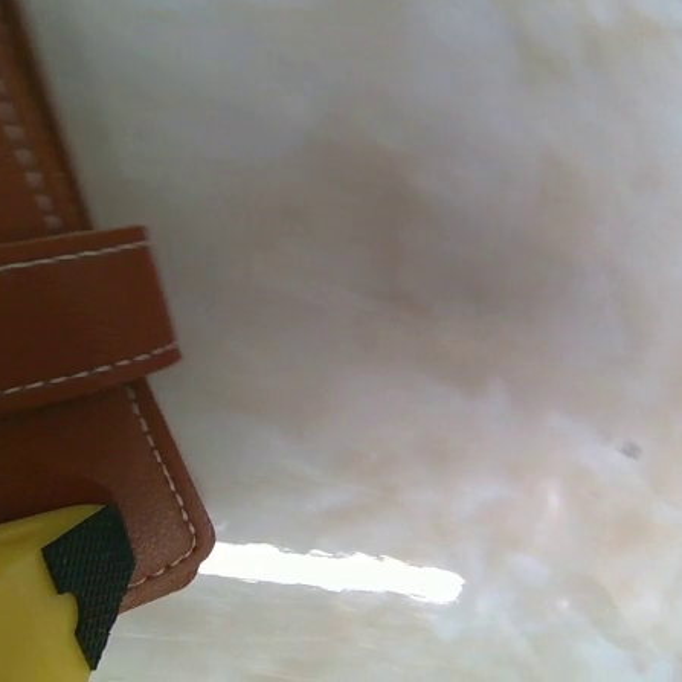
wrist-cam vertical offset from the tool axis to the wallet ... 4 centimetres up
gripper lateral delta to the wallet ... 5 centimetres left
